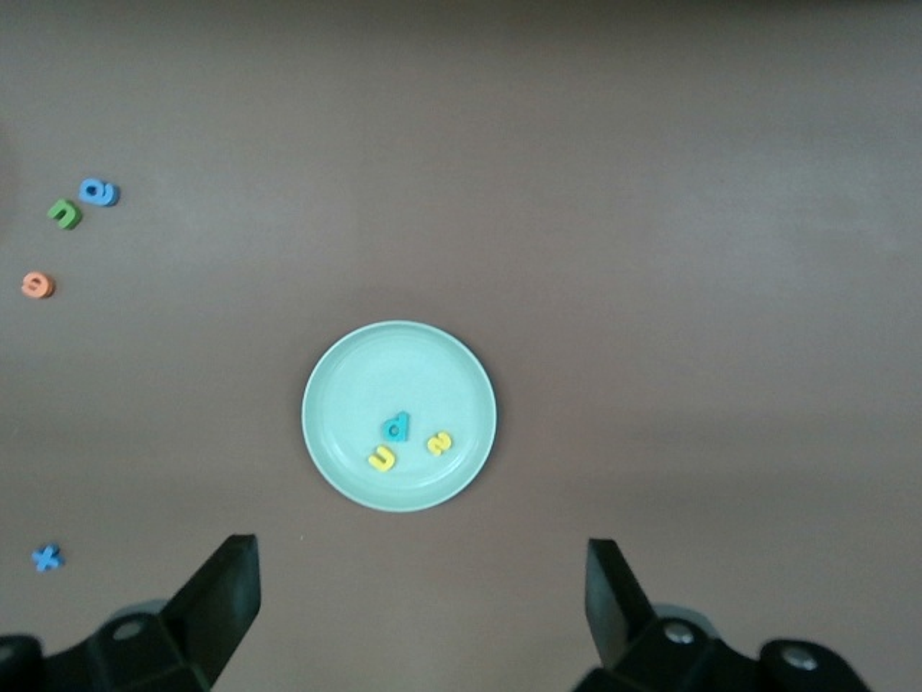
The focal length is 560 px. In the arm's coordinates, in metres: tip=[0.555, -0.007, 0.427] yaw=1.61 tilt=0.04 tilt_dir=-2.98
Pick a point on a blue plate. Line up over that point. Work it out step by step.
Blue plate: at (385, 371)
Going straight down, the gripper lands at: (452, 376)
Error right in the image ≈ -0.071 m
Error up in the image ≈ 0.007 m
Image right, in the arm's axes = (cos(yaw), sin(yaw)) = (cos(1.61), sin(1.61)) = (-0.039, 0.999)
Image up, in the arm's axes = (-sin(yaw), cos(yaw)) = (-0.999, -0.039)
Move = error right × image right + error up × image up = -0.071 × (-0.039, 0.999) + 0.007 × (-0.999, -0.039) = (-0.004, -0.071) m
New position = tip + move = (0.555, -0.007) + (-0.004, -0.071) = (0.551, -0.078) m
Length of the move = √((-0.004)² + (-0.071)²) = 0.071 m
Lined up before moving (within 0.02 m)? 0.071 ≥ 0.02, so no
